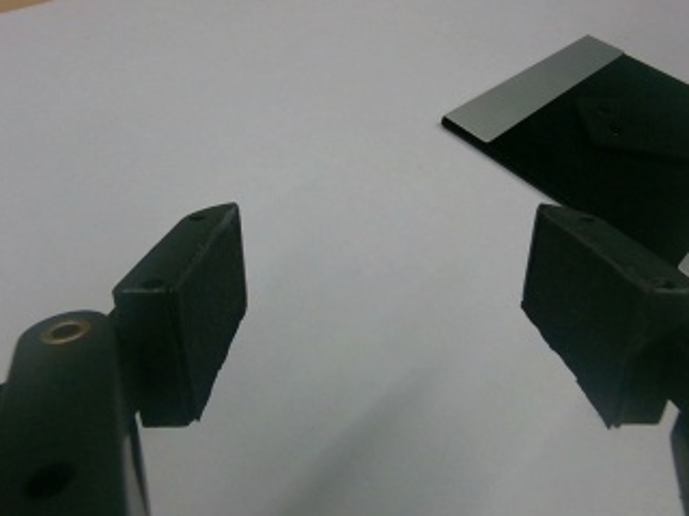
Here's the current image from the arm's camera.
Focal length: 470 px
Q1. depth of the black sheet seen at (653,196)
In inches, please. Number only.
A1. 9.0

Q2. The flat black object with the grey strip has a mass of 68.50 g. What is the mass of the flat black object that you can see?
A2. 68.50 g

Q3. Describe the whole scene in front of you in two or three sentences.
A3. My two dark gripper fingers are open above a plain white surface, one on each side of the view. At the upper right lies a flat black object with a grey strip along one end, partly hidden behind the right finger and cut off by the edge of the photo. The rest of the surface is bare apart from soft shadows.

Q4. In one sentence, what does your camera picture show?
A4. It shows my open black gripper over a white surface, with a flat black object with a grey end strip at the upper right.

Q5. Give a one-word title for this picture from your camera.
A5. Gripper

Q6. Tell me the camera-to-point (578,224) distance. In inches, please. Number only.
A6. 3.7

